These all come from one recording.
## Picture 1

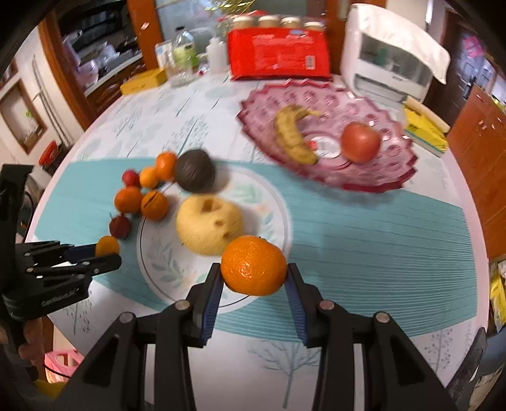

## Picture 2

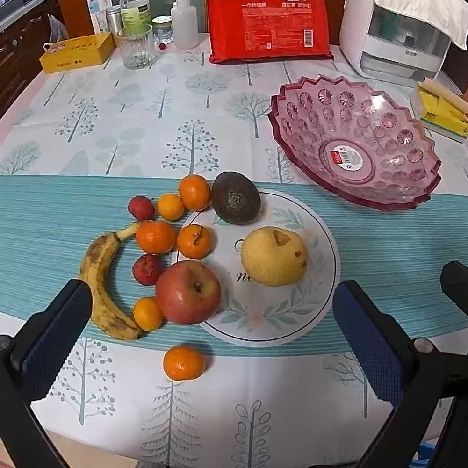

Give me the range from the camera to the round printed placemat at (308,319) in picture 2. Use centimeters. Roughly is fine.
Approximately 29 cm.

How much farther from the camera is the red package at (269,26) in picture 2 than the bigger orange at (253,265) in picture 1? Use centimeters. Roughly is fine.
42 cm.

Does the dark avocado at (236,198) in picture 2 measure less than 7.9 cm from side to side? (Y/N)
Y.

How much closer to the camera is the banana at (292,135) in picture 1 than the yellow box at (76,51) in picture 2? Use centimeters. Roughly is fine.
33 cm.

